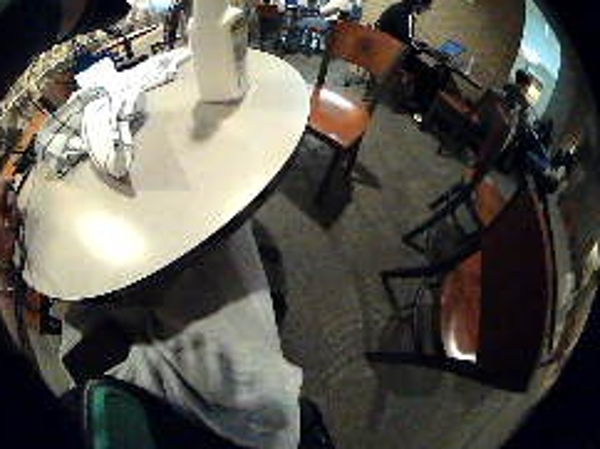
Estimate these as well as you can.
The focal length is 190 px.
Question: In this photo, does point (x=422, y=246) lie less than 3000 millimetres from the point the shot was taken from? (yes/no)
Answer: yes

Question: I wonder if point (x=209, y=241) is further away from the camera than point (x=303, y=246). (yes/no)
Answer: no

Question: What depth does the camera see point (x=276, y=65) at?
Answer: 322 millimetres

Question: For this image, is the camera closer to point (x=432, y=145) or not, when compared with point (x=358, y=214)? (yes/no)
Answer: no

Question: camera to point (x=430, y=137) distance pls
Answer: 1800 millimetres

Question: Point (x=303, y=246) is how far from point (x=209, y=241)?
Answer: 824 millimetres

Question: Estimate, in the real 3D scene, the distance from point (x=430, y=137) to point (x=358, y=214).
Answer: 1633 millimetres

